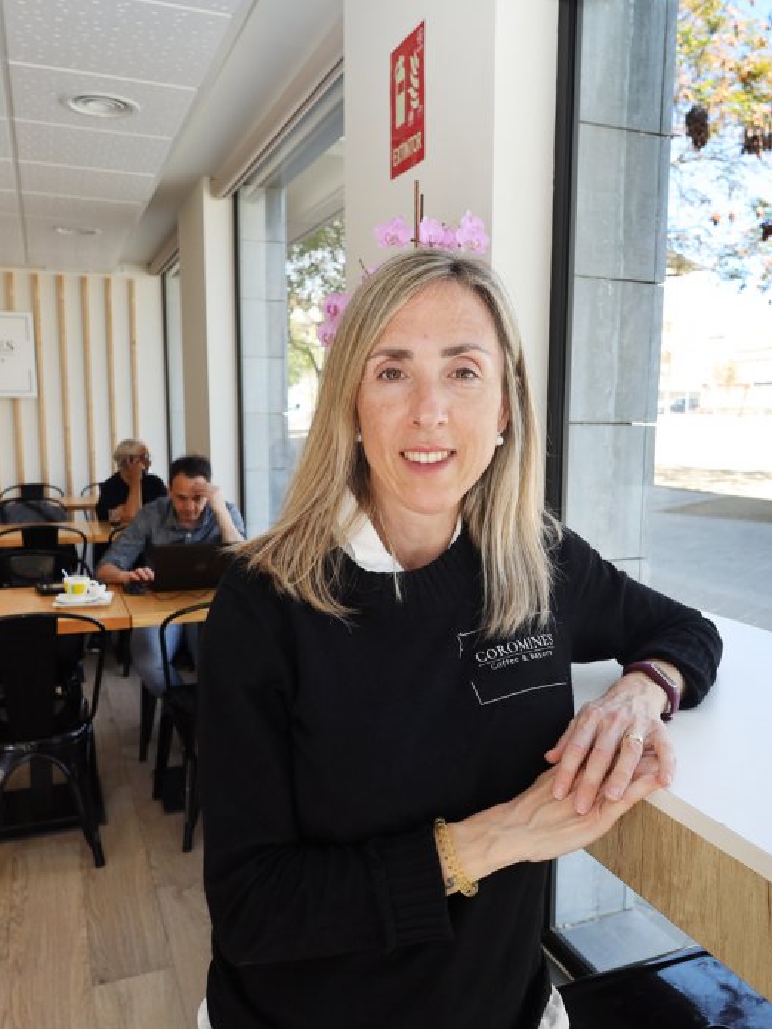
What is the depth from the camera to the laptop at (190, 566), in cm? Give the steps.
Edge pixels: (147, 562), (234, 558)
Real size parallel to the image plane ≈ 38.4 cm
Size in pixels = sqrt((234 - 147)^2 + (562 - 558)^2) = 87 px
Focal length ≈ 910 px
Depth = focal length * real size / size in pixels = 910 * 38.4 / 87 = 401.7 cm
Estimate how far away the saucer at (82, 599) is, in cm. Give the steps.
Edge pixels: (53, 604), (114, 594)
Real size parallel to the image plane ≈ 25.8 cm
Size in pixels = sqrt((114 - 53)^2 + (604 - 594)^2) = 62 px
Depth = focal length * real size / size in pixels = 910 * 25.8 / 62 = 378.7 cm
